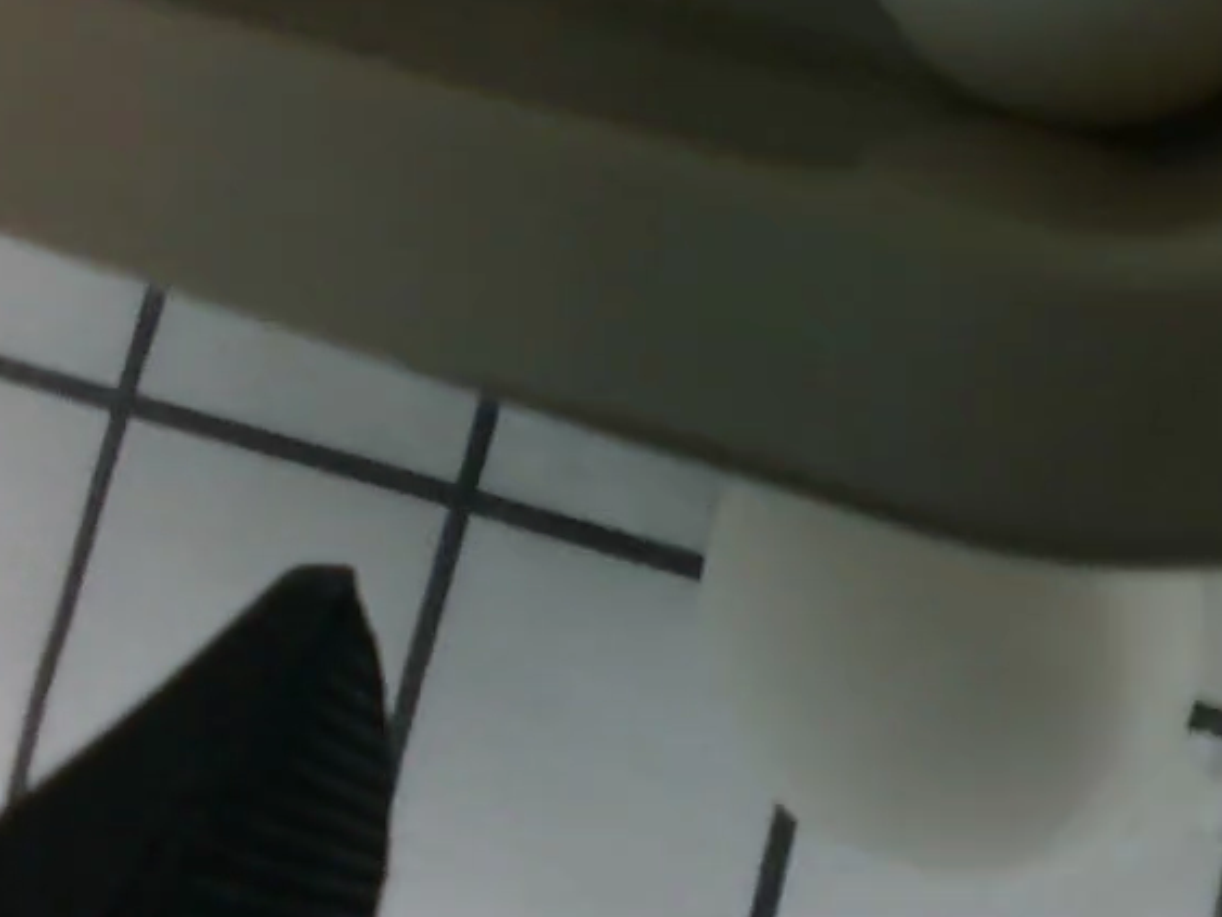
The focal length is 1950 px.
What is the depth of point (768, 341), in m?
0.095
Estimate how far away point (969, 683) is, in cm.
15.0
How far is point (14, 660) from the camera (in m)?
0.205
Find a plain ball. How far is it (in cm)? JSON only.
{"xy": [965, 688], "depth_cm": 15.0}
